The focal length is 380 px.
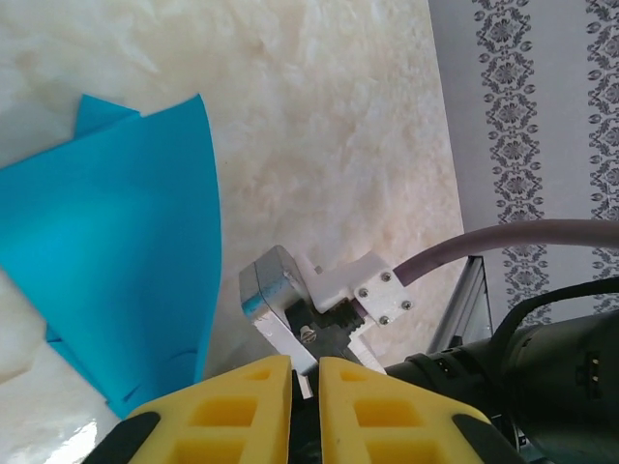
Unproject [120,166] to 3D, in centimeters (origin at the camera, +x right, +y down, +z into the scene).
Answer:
(-7.6, -2.9, 15.7)

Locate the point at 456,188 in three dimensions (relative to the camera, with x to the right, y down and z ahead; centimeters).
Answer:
(23.4, -7.2, 58.1)

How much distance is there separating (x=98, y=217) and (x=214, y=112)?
8.6 centimetres

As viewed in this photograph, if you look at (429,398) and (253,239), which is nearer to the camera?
(429,398)

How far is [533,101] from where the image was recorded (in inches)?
22.00

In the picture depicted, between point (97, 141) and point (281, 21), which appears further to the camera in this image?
point (281, 21)

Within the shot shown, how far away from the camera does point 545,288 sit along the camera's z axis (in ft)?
2.229

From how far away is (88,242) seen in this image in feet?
0.494

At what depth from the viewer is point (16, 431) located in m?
0.131

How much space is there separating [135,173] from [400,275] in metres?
0.117

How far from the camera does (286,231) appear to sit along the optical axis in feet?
0.827

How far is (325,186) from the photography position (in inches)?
11.44

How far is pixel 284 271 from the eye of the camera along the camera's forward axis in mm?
122

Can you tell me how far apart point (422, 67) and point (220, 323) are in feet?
1.369

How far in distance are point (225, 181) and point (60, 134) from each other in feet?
0.275

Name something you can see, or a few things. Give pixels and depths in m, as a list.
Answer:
- paper (105, 252): 0.156 m

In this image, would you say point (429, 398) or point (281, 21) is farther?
point (281, 21)

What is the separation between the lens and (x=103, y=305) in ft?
0.509
